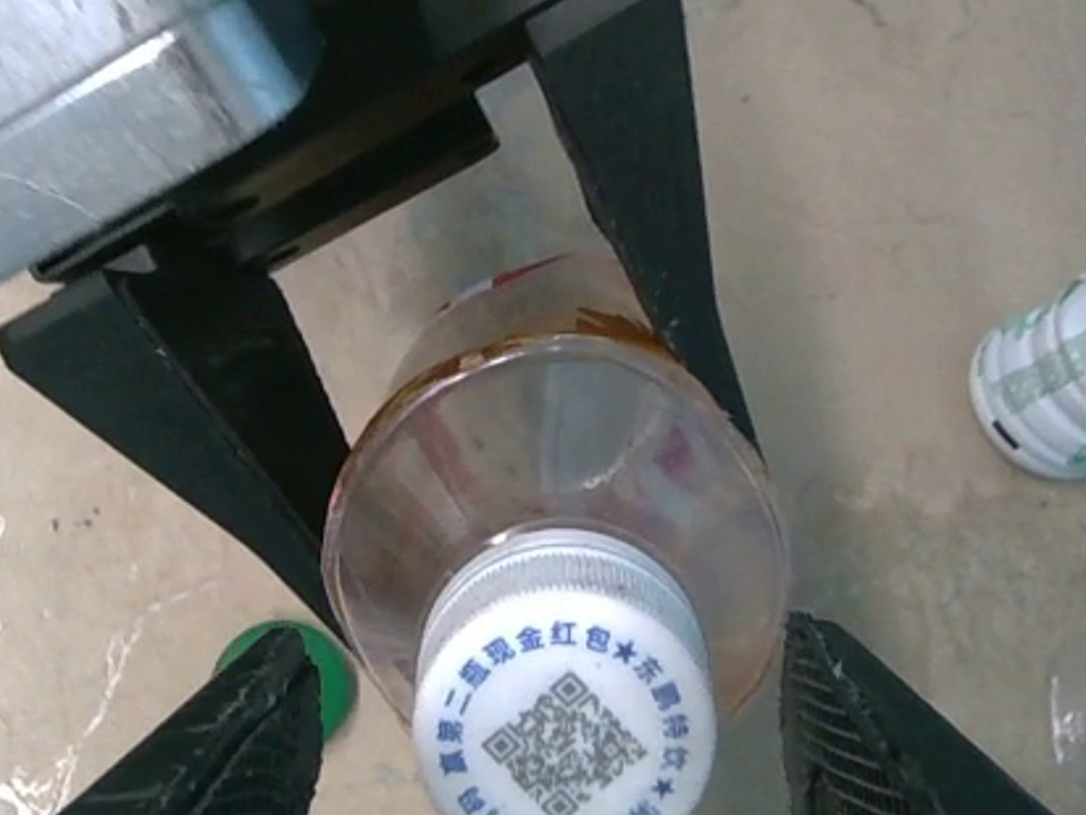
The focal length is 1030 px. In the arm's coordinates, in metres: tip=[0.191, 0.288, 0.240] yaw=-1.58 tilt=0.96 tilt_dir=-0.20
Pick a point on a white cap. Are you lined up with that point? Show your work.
White cap: at (566, 703)
Spot straight below the gripper: (550, 678)
Gap right in the image ≈ 0.002 m
Gap up in the image ≈ -0.002 m
Image right, in the arm's axes = (cos(yaw), sin(yaw)) = (cos(-1.58), sin(-1.58)) = (-0.009, -1.000)
Image up, in the arm's axes = (-sin(yaw), cos(yaw)) = (1.000, -0.009)
Move = gap right × image right + gap up × image up = 0.002 × (-0.009, -1.000) + (-0.002) × (1.000, -0.009) = (-0.002, -0.002) m
Target = tip + move = (0.191, 0.288) + (-0.002, -0.002) = (0.189, 0.286) m
Length of the move = √((-0.002)² + (-0.002)²) = 0.003 m
Lined up (within 0.02 m)? 0.003 < 0.02, so yes
